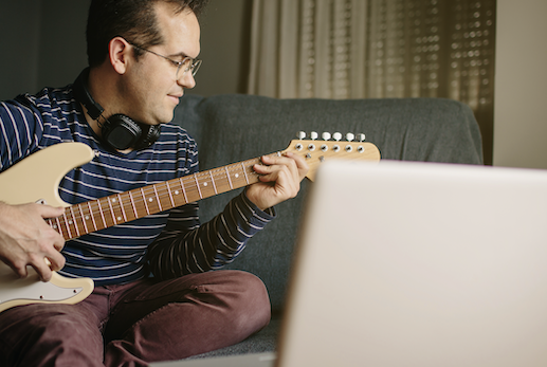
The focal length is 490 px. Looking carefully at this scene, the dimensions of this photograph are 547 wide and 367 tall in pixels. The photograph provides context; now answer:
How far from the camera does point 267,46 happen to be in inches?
103

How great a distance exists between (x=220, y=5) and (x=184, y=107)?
1.46 meters

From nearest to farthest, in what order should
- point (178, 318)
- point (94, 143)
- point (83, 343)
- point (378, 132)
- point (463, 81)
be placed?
point (83, 343) < point (178, 318) < point (94, 143) < point (378, 132) < point (463, 81)

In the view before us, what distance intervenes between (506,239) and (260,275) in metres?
0.99

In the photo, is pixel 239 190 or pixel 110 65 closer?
pixel 110 65

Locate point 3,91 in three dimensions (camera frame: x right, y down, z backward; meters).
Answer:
(-1.74, -0.59, -3.09)

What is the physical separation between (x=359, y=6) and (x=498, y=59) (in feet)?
3.22

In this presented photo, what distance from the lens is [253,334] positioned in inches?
44.2

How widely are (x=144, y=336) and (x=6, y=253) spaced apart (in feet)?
0.99

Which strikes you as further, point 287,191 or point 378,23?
point 378,23

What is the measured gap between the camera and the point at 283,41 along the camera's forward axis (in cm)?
259

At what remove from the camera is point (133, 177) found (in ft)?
3.85

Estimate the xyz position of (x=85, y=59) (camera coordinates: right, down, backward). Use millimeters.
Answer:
(-1251, -822, -3219)

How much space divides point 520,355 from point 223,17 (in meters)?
2.63

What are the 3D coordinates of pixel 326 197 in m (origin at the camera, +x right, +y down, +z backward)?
(0.04, 0.01, -0.38)

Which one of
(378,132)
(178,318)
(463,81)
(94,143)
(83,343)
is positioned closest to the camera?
(83,343)

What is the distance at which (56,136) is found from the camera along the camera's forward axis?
3.61ft

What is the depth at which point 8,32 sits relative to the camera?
122 inches

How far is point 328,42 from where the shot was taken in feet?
8.26

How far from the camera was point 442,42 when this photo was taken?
2.24 metres

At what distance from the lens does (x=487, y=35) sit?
212 centimetres

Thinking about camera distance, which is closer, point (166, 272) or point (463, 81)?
point (166, 272)

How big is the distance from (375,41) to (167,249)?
5.35 feet
